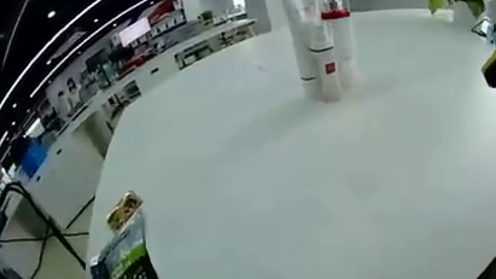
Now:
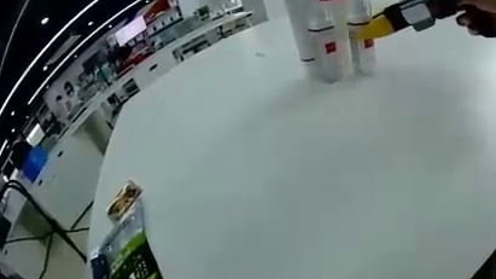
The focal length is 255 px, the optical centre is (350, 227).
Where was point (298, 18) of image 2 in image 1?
[300, 37]
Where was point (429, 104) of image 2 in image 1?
[424, 125]
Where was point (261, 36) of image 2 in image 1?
[263, 49]
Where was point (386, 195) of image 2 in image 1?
[380, 216]
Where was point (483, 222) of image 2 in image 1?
[472, 244]
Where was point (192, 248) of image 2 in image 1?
[192, 262]
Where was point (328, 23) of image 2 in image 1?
[329, 44]
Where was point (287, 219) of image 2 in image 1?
[285, 238]
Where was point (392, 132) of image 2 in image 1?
[388, 153]
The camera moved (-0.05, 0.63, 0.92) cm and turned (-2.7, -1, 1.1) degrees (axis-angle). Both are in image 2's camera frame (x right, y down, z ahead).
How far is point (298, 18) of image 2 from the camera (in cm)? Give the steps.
In image 1: (300, 37)
Lens distortion: too large to triangulate
Depth by eye ~ 24.2 cm
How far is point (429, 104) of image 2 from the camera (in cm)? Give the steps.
In image 1: (424, 125)
Lens distortion: too large to triangulate
Depth by eye ~ 25.4 cm
